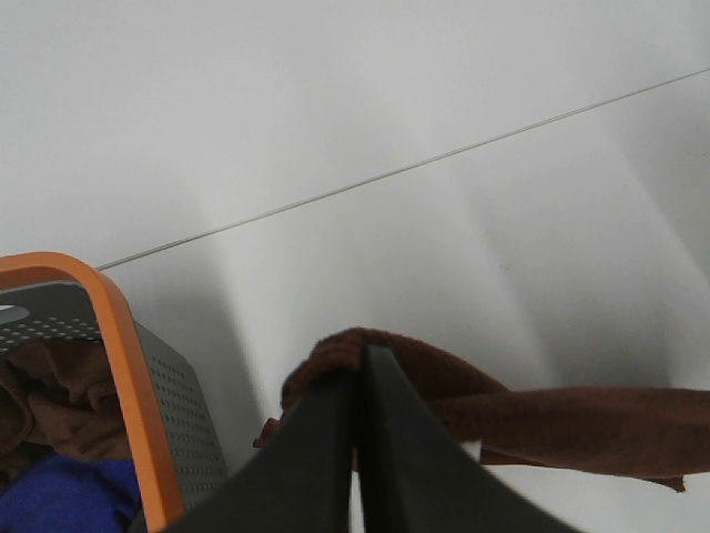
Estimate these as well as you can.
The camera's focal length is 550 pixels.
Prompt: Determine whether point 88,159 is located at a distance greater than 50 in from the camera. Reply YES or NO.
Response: NO

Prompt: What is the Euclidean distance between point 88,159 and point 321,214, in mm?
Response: 249 mm

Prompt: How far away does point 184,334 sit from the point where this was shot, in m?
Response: 0.486 m

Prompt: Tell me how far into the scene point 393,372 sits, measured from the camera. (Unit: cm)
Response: 10.2 cm

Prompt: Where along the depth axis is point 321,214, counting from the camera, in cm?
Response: 52.8 cm

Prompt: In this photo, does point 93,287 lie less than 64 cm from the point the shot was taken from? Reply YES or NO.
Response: YES

